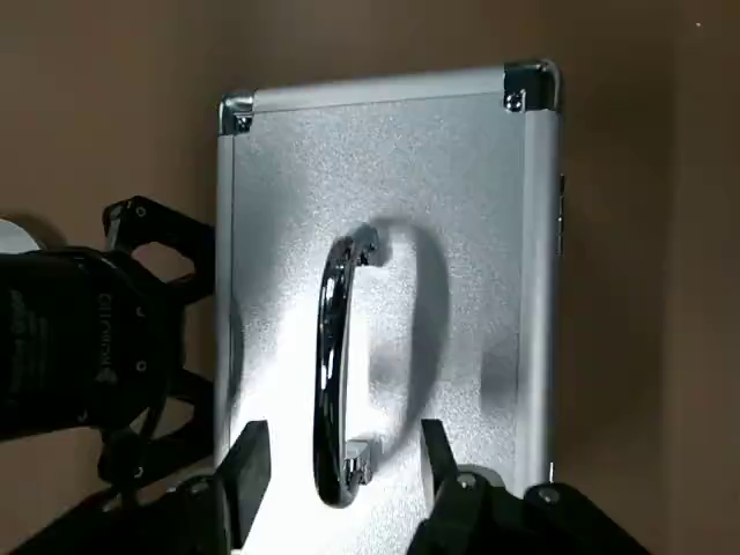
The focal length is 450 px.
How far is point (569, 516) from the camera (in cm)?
9.2
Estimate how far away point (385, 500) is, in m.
0.193
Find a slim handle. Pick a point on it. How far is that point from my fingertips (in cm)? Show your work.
Where the fingertips would meet: pixel (347, 436), depth ~ 15.6 cm
Slim handle: pixel (338, 370), depth ~ 14.8 cm
Forward = object depth - fingertip depth = 14.8 - 15.6 = -0.8 cm
Right of the fingertips ~ -0.2 cm
Down from the fingertips ~ -2.5 cm
Distance = sqrt(forward**2 + right**2 + down**2) = sqrt((-0.8)**2 + (-0.2)**2 + (-2.5)**2) = 2.6 cm
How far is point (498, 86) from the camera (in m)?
0.174
